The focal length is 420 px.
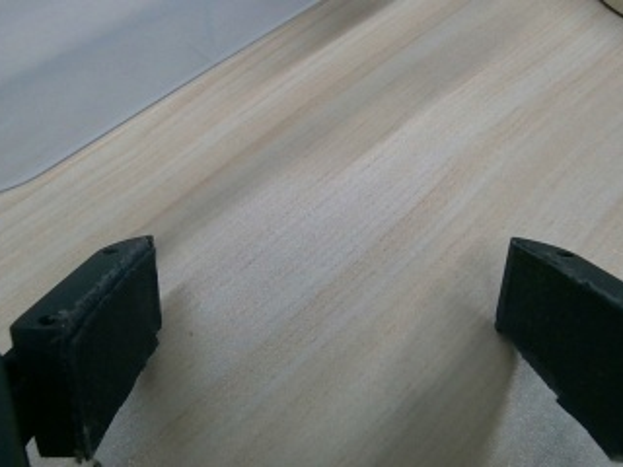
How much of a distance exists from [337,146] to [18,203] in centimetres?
9.4

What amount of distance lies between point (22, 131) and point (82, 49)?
39 millimetres

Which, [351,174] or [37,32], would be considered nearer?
[351,174]

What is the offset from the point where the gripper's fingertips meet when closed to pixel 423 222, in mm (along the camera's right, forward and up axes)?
(27, 6, 11)

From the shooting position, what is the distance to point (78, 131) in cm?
12.9

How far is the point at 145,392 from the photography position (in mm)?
95

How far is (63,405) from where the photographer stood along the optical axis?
0.059m

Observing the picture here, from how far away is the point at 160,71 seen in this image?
0.142m

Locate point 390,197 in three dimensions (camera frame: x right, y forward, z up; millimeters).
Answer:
(23, 123, 10)

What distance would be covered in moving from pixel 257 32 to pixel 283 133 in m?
0.049

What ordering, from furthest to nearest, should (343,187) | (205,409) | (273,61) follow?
(273,61) > (343,187) > (205,409)

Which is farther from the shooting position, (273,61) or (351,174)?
(273,61)

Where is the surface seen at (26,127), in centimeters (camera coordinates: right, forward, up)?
(-9.0, 12.9, 3.4)

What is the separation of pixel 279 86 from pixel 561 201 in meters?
0.094

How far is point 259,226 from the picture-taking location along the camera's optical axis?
4.58 inches

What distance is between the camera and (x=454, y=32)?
0.158m

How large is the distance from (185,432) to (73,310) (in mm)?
46

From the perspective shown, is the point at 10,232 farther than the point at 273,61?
No

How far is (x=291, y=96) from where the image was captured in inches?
5.49

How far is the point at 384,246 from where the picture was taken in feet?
0.379

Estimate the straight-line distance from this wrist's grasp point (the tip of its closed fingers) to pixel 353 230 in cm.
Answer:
1.1

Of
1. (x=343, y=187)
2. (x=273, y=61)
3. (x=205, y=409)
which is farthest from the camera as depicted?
(x=273, y=61)

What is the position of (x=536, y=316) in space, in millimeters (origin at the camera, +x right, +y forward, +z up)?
(43, 83, -16)

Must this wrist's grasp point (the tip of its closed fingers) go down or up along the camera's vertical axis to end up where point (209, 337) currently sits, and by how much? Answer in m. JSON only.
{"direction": "down", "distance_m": 0.018}

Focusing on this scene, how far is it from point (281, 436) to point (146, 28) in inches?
5.69

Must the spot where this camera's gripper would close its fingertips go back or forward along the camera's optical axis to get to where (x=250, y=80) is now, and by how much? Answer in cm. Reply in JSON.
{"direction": "forward", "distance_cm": 2.8}

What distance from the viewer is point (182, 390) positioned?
96mm
